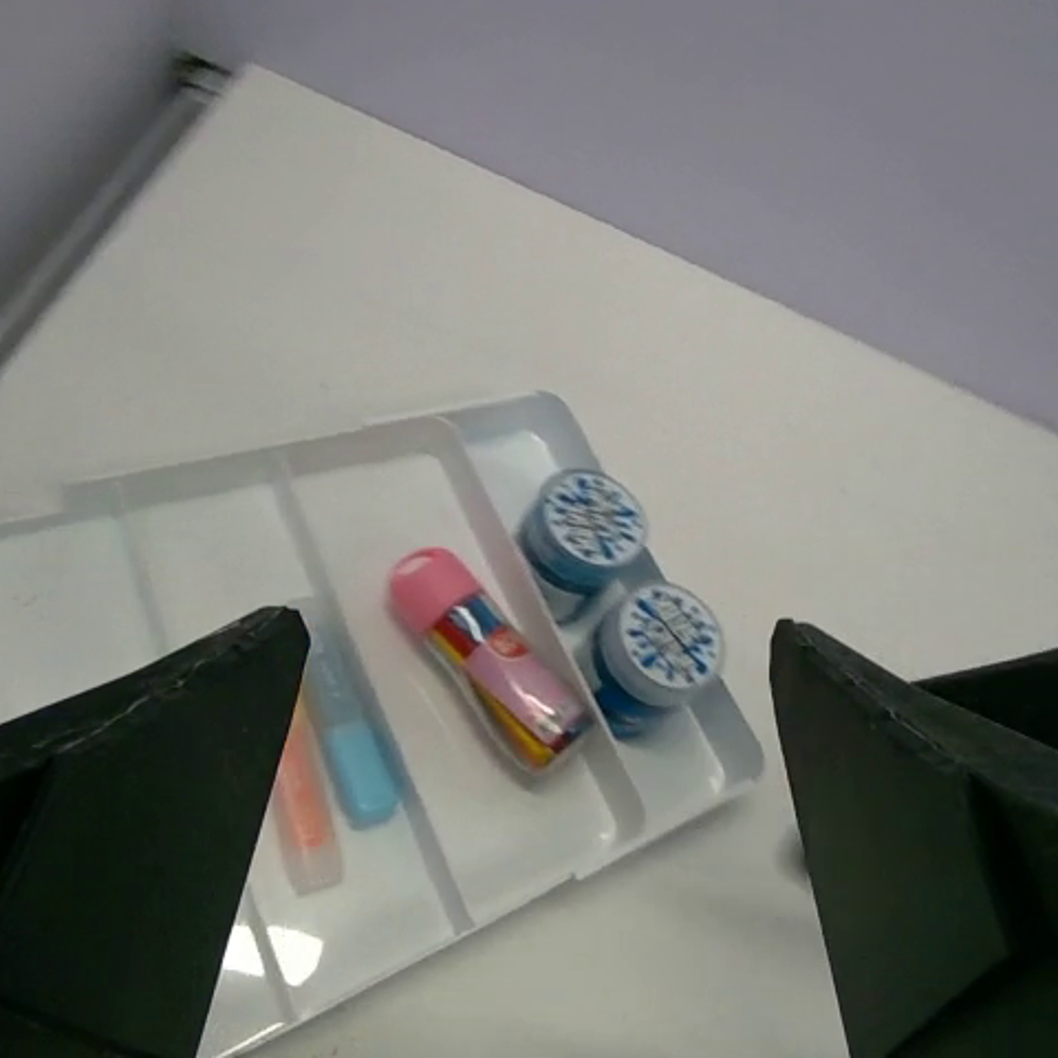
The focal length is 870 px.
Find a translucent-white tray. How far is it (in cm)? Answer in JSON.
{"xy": [69, 589], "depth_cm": 41.4}
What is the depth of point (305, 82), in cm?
67.8
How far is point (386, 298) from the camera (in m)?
0.592
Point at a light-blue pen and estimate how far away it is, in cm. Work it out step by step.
Pixel: (362, 776)
Edge pixels: (317, 637), (378, 821)
Span in pixels = sqrt((378 - 317)^2 + (821 - 637)^2) = 194 px
Real span: about 9.4 cm
Distance from the camera = focal length * real span / span in pixels = 870 * 9.4 / 194 = 42.2 cm
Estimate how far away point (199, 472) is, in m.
0.447
